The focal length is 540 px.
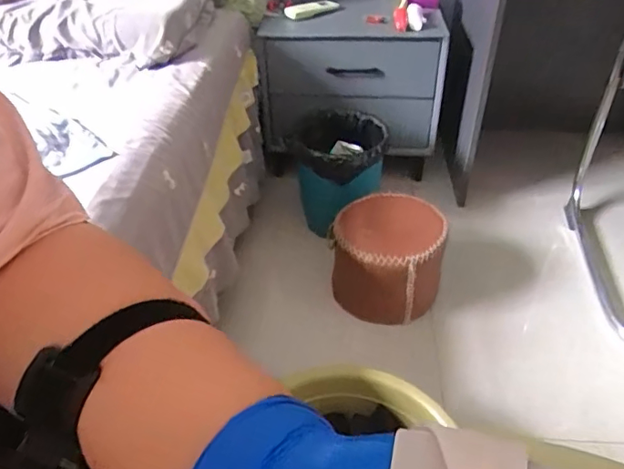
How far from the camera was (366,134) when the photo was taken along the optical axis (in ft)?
4.212

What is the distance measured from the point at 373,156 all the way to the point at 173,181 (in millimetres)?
448

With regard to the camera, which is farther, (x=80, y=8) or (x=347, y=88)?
(x=347, y=88)

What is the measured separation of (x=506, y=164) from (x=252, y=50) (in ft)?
2.678

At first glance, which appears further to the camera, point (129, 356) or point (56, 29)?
point (56, 29)

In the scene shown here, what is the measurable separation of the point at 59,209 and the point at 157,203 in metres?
0.491

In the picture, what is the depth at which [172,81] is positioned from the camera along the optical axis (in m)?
1.010

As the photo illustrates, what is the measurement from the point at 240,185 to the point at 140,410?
0.988 meters

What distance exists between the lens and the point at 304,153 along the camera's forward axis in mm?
1166

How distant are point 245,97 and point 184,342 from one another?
1.021 metres

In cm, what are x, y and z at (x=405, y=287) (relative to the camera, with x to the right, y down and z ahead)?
(18.6, 10.5, 106.7)

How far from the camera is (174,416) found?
0.237 metres

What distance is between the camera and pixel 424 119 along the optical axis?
133.8cm

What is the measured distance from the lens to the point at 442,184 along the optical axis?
4.849 ft

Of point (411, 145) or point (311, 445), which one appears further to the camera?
point (411, 145)

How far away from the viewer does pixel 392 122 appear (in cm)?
136.4

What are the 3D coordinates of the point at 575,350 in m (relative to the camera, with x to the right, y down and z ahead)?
(0.588, 0.258, 1.202)

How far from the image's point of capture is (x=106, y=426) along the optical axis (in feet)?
0.784

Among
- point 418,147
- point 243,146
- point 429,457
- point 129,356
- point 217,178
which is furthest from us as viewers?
point 418,147

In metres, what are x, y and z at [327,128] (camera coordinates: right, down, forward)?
(0.038, -0.260, 1.317)

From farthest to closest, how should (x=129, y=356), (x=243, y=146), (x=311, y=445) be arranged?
(x=243, y=146) → (x=129, y=356) → (x=311, y=445)

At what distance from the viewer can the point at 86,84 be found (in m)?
1.012

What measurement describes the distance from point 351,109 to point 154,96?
0.492 meters
